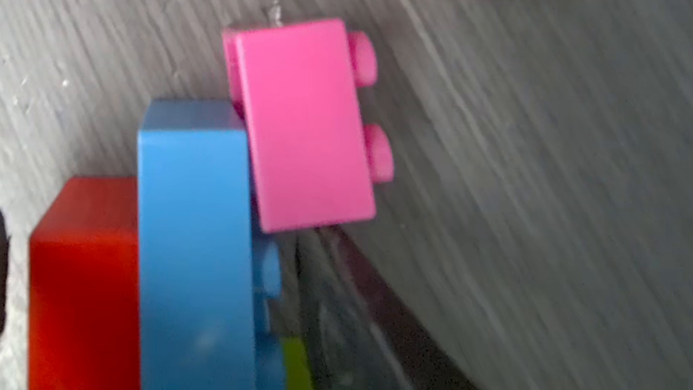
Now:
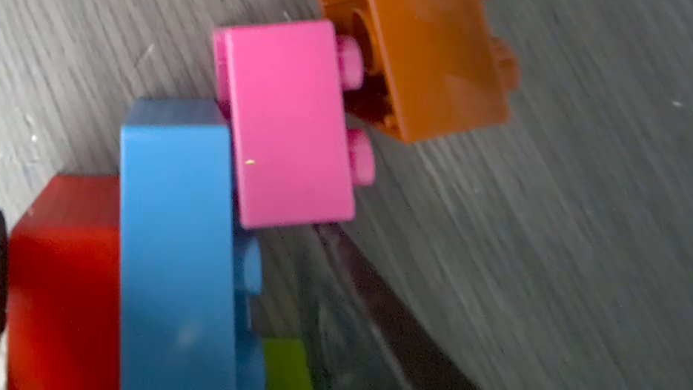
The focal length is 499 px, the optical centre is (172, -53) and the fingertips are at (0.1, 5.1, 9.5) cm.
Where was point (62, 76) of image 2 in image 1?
[91, 23]
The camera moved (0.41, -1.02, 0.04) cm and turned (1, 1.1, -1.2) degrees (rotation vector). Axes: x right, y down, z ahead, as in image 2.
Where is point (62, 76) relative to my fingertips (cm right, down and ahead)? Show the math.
Same point in image 1: (91, 23)
Lens distortion: small, but non-square pixels can throw off triangulation
Estimated depth ≈ 11.9 cm
Right of the camera ≈ -2.6 cm
Down from the camera ≈ 2.9 cm
Offset = (right, down, depth) - fingertips = (-2.6, 2.9, 11.9) - (0.1, 5.1, 9.5) = (-2.7, -2.2, 2.4) cm
Would closing now pinch that exact spot? no
